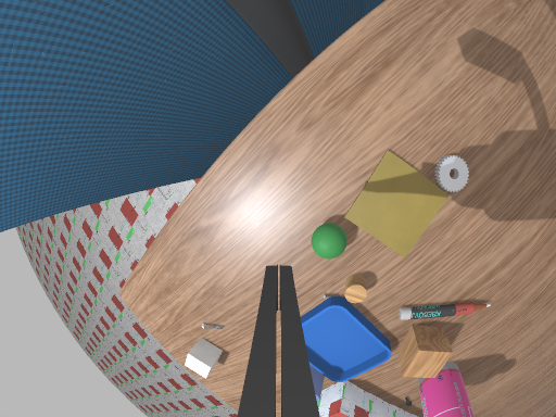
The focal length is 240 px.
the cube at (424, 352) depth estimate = 20.5 centimeters
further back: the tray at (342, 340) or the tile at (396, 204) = the tray
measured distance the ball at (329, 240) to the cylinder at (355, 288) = 6.5 centimeters
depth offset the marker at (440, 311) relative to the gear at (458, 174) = 3.1 centimeters
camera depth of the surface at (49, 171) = 29.8 centimeters
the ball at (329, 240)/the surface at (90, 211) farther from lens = the surface at (90, 211)
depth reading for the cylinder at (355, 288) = 23.7 centimeters
